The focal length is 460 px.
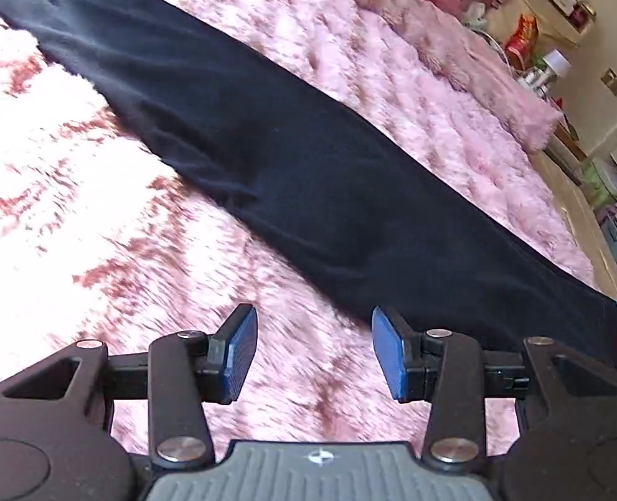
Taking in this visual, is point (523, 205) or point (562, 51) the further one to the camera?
point (562, 51)

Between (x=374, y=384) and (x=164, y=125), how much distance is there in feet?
0.729

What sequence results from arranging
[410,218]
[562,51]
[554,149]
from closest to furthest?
[410,218] → [554,149] → [562,51]

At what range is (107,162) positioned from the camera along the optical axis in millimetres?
262

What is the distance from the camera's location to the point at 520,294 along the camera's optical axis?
1.296 feet

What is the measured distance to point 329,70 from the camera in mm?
509

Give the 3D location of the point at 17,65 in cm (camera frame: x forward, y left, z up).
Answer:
(25.7, 20.3, 12.1)

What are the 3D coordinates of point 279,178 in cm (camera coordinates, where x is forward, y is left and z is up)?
(34.8, 2.2, 5.4)

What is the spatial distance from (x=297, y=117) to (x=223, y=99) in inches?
2.97

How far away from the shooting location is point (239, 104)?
0.371 m

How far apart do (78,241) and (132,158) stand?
7.6 cm

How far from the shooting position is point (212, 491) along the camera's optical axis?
58mm

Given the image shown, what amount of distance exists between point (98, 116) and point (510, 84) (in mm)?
977

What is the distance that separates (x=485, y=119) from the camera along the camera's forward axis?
81.1cm

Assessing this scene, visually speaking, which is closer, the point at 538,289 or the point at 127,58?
the point at 127,58

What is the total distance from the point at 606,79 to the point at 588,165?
1.726 ft

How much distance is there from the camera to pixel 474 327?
1.092 feet

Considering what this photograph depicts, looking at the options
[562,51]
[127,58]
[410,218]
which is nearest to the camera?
[127,58]

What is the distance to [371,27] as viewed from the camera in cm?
74.0

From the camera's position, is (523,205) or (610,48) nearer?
(523,205)

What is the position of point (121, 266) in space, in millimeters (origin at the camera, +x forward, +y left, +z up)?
(227, 96, -10)

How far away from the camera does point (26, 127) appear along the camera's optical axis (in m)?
0.240

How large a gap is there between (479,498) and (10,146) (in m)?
0.276
